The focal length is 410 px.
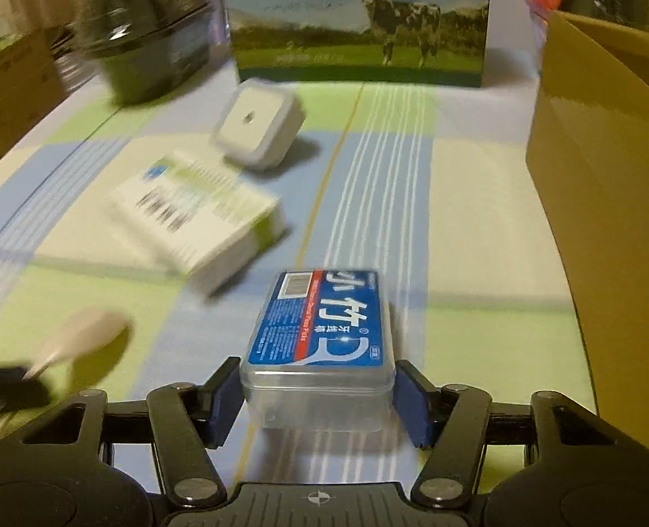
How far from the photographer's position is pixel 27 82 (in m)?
0.900

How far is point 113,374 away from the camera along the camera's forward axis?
0.652 ft

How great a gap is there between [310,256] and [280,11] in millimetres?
280

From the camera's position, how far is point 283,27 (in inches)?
15.00

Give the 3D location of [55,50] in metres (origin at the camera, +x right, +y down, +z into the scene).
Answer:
(-0.870, -0.700, 1.028)

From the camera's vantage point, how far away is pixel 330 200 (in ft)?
0.928

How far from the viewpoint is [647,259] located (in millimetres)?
129

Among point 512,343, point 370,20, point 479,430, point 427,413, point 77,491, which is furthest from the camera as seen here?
point 370,20

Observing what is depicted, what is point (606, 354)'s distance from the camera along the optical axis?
0.161m

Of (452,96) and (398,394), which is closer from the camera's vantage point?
(398,394)

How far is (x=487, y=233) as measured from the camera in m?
0.251

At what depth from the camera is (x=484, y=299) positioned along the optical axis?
217 mm

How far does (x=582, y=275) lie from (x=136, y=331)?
24.9cm

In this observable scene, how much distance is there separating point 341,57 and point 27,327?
0.376 metres

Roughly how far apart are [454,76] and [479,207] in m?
0.202

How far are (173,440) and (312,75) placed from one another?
420 millimetres

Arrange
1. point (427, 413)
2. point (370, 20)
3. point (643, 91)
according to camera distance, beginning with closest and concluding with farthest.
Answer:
point (427, 413) < point (643, 91) < point (370, 20)

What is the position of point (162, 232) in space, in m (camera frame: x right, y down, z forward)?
(-0.096, -0.018, 0.236)

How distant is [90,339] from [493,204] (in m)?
0.264

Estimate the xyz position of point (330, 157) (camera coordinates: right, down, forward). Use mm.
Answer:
(4, -82, 319)

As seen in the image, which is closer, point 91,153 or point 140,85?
point 91,153

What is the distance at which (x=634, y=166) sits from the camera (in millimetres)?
137

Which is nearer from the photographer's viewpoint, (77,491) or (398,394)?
(77,491)
